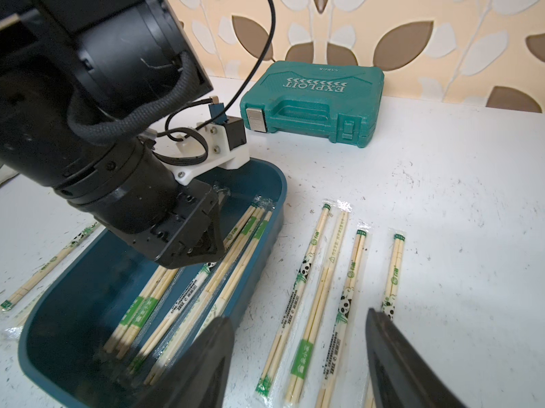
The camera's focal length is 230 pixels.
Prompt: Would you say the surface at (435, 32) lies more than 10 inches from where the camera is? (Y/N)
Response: Y.

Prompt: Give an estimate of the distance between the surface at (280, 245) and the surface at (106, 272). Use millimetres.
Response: approx 191 millimetres

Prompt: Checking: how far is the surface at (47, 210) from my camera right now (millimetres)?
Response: The camera is 392 millimetres from the surface at (47, 210).

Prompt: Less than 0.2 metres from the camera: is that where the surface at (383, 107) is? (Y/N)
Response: N.

